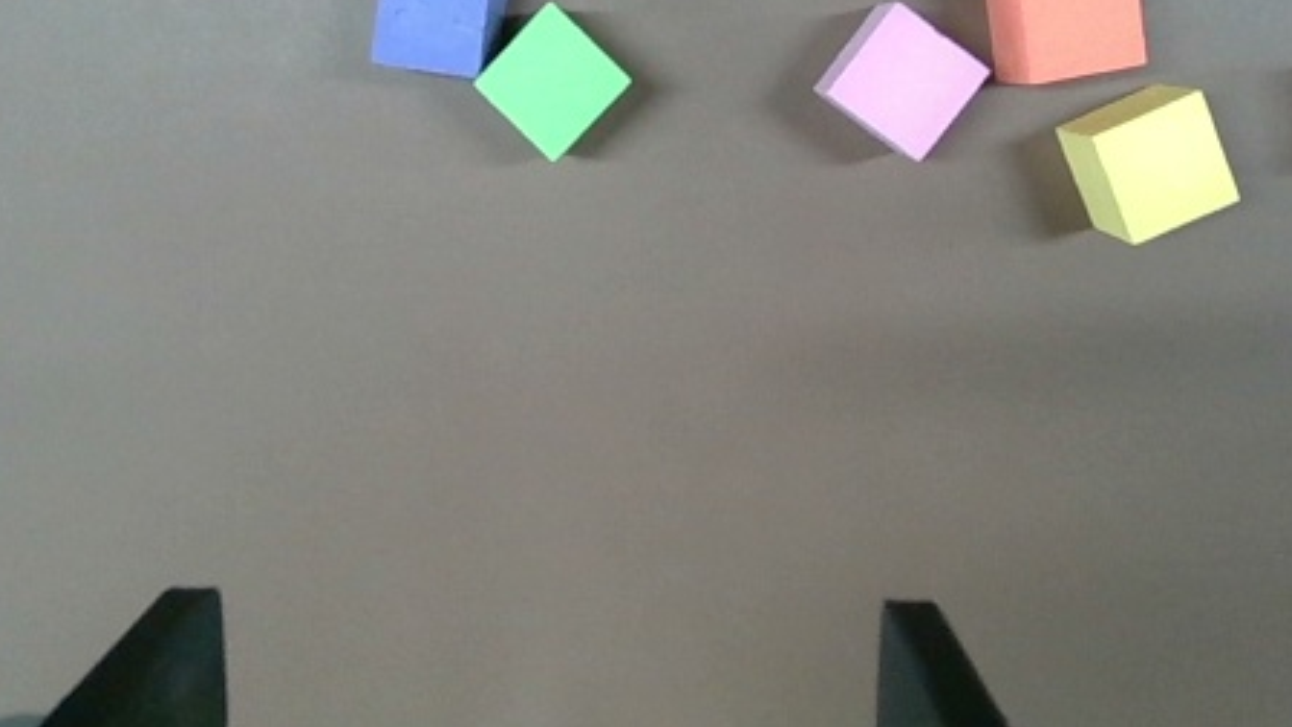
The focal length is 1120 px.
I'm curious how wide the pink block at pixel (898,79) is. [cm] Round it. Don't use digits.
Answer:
Seven centimetres.
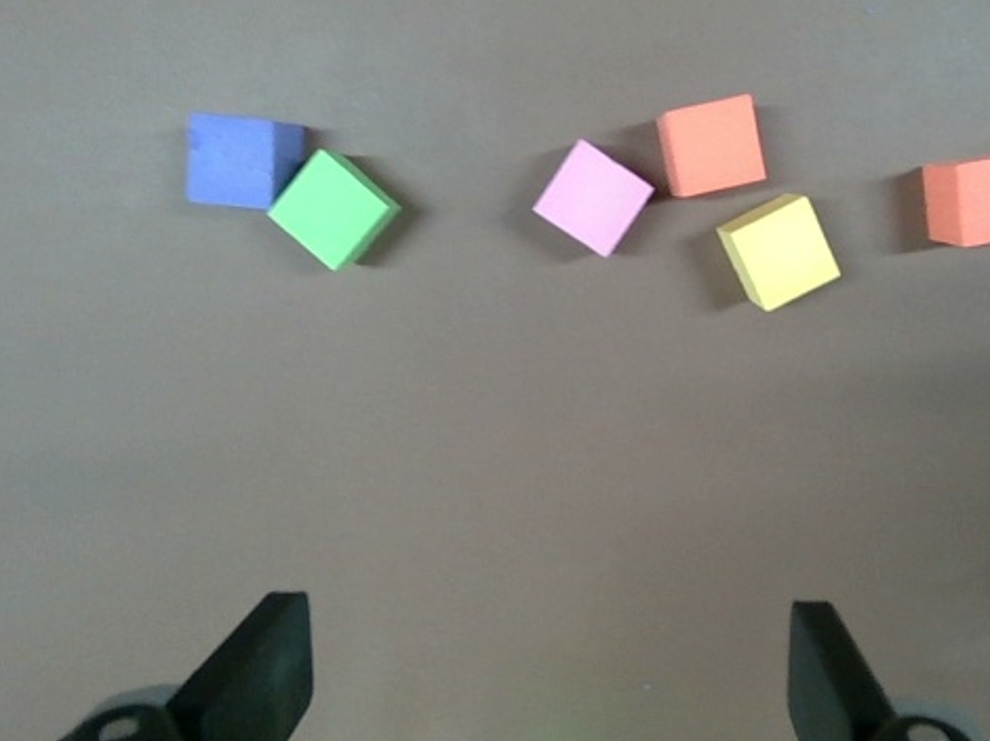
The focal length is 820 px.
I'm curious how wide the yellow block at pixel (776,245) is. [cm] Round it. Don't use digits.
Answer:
Six centimetres.
